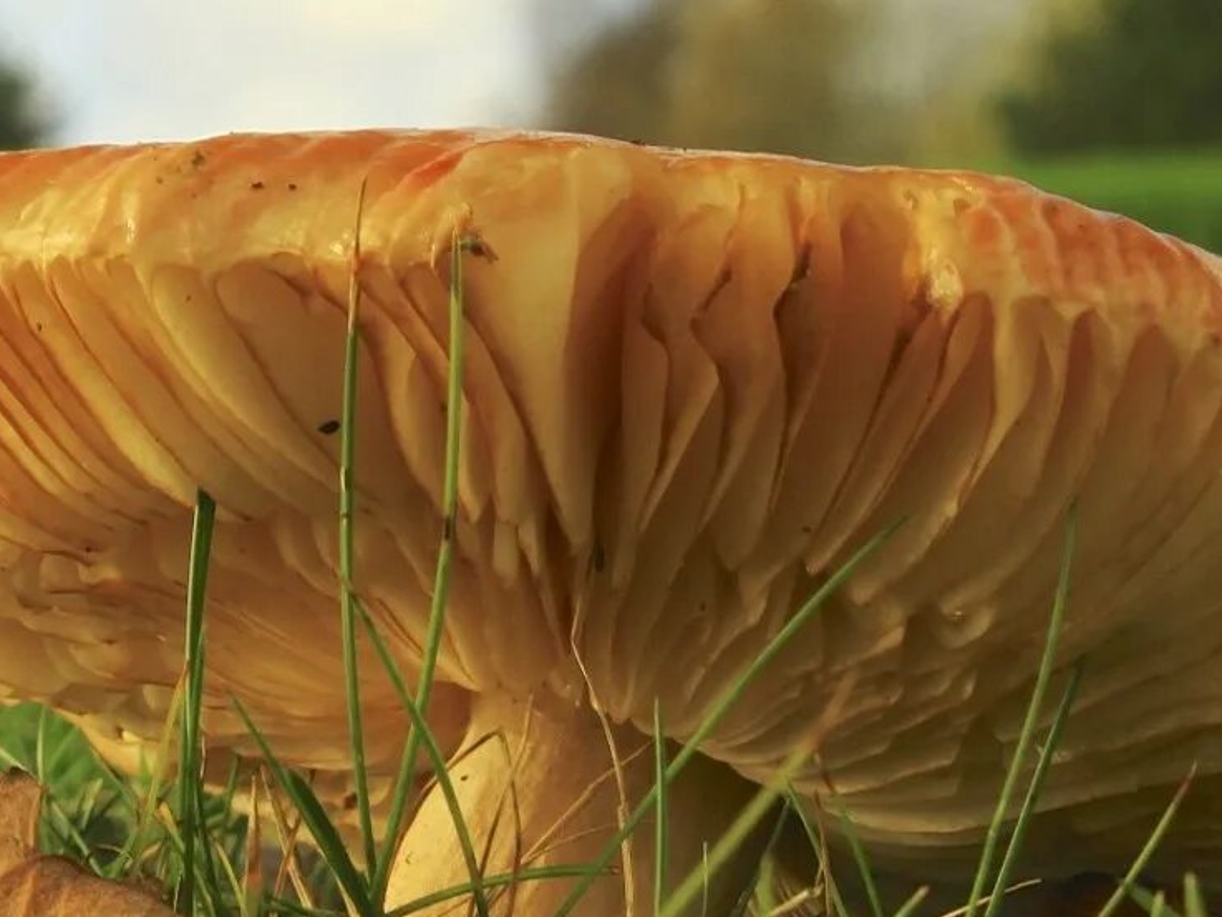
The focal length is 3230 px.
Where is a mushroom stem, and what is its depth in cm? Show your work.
Pixel: (557, 854)
Edges: (390, 871), (756, 844)
Size in pixels = √((756 - 390)² + (871 - 844)²) = 367 px
Real size ≈ 3.0 cm
Distance from the camera = focal length · real size / size in pixels = 3230 · 3.0 / 367 = 26.4 cm
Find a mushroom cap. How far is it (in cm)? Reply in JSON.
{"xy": [695, 491], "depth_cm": 23.4}
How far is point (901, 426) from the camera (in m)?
0.223
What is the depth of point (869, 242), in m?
0.213
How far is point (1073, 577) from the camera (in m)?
0.234
